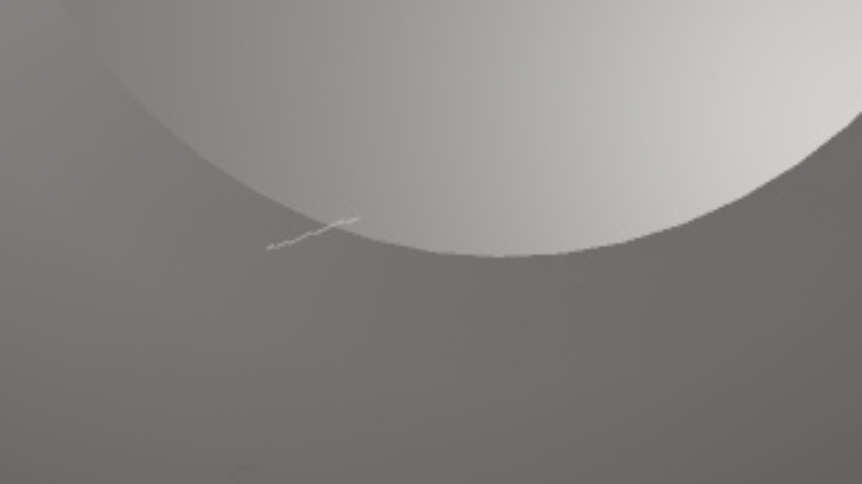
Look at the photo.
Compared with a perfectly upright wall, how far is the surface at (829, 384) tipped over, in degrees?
56 degrees

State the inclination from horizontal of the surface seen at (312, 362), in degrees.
33 degrees

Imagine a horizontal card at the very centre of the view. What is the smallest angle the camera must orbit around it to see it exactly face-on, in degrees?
18 degrees

